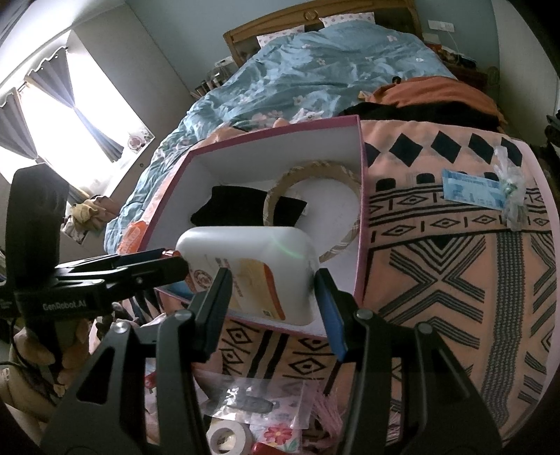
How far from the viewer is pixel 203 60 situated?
1884 mm

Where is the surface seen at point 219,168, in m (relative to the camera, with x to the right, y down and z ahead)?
(-0.096, -0.095, 0.382)

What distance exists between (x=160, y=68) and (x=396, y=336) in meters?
2.999

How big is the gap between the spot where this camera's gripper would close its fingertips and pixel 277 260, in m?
0.029

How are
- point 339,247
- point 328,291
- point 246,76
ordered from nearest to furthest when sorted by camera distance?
point 328,291 < point 339,247 < point 246,76

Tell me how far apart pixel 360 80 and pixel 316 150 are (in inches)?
28.24

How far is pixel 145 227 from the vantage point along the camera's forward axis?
397 millimetres

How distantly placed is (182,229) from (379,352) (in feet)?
1.153

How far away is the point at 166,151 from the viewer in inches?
40.61

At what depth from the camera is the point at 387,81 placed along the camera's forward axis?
63.8 cm

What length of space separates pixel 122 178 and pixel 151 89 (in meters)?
1.107

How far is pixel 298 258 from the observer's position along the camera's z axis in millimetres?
105

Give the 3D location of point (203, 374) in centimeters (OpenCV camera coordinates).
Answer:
(-9.1, 20.7, 22.3)

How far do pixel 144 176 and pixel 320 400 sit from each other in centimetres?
121.7

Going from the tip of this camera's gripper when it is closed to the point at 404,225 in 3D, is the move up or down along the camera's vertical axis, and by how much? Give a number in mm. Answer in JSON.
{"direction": "up", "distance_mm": 29}

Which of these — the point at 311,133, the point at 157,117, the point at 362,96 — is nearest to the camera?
the point at 311,133

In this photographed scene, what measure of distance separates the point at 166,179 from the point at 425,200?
2.108 feet

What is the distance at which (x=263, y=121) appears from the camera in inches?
28.19

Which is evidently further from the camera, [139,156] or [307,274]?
[139,156]

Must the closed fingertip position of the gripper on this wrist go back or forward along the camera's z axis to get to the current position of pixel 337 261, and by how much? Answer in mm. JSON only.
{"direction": "forward", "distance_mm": 119}

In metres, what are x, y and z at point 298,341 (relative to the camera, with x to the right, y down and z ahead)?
(0.031, 0.142, 0.220)

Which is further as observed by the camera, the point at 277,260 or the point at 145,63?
the point at 145,63

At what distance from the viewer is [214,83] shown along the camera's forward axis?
1971mm

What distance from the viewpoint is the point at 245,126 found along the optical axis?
0.706m

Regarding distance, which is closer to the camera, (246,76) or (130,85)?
(246,76)

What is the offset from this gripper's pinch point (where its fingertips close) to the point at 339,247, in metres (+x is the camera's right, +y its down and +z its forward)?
(0.075, -0.005, 0.102)

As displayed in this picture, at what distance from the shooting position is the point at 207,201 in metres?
0.398
